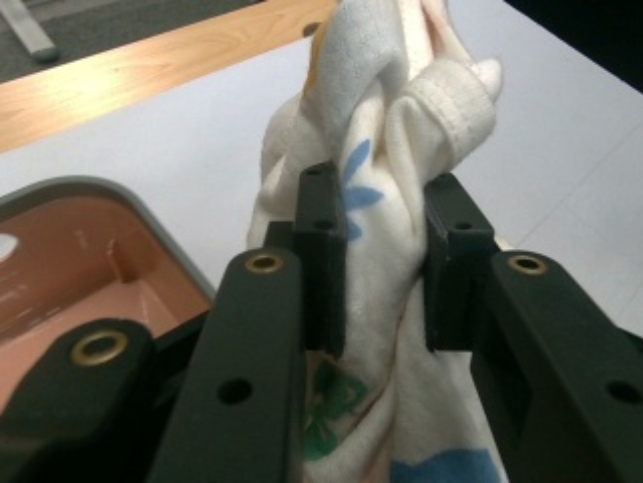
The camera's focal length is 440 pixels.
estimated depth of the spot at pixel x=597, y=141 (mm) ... 440
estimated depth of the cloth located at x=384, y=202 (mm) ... 90
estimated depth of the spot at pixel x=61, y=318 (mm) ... 266
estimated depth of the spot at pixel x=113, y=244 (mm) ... 254
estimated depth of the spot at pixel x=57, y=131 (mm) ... 369
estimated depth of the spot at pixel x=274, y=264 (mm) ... 80
